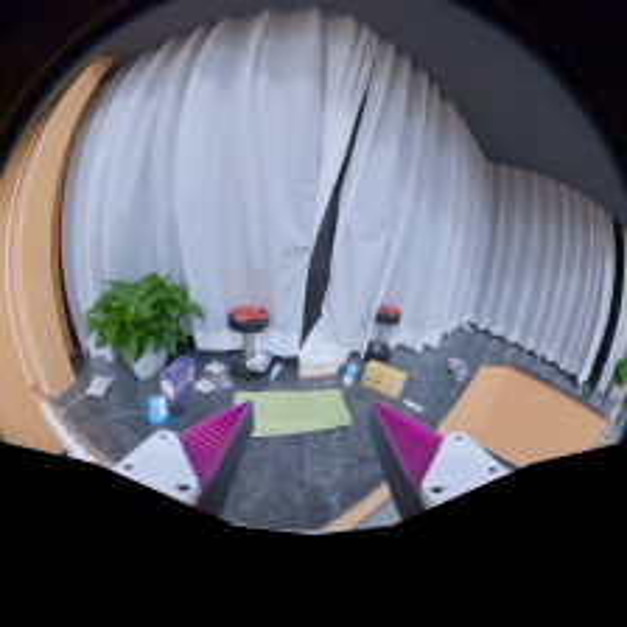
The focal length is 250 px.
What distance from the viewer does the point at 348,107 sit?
2.071ft

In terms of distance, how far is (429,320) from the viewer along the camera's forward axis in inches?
49.19

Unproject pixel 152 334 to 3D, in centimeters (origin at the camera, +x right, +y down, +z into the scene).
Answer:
(-54.7, 7.4, 69.8)

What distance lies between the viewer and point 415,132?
75.2cm

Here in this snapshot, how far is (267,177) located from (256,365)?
0.68 metres

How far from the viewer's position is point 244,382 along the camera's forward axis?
927 millimetres

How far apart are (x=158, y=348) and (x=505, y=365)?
6.398ft

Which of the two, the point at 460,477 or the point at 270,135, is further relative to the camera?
the point at 270,135

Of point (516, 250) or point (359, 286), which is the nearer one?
point (359, 286)

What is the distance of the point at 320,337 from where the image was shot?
1.04 m

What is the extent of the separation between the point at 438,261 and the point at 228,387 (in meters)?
1.15

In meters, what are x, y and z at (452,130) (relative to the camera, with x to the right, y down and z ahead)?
(0.721, -0.952, 0.832)

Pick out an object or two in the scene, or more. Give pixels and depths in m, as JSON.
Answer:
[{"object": "light green towel", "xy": [298, 412], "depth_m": 0.781}, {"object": "box", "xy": [384, 376], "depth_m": 0.937}, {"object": "potted green plant", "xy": [141, 317], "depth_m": 0.603}, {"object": "dark grey tabletop", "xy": [309, 477], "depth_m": 0.553}]

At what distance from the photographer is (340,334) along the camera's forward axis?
1.04 m

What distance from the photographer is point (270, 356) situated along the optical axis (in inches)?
39.73

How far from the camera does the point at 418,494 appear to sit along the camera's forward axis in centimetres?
6.2

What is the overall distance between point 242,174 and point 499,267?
6.641 ft

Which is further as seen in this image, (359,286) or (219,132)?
(359,286)
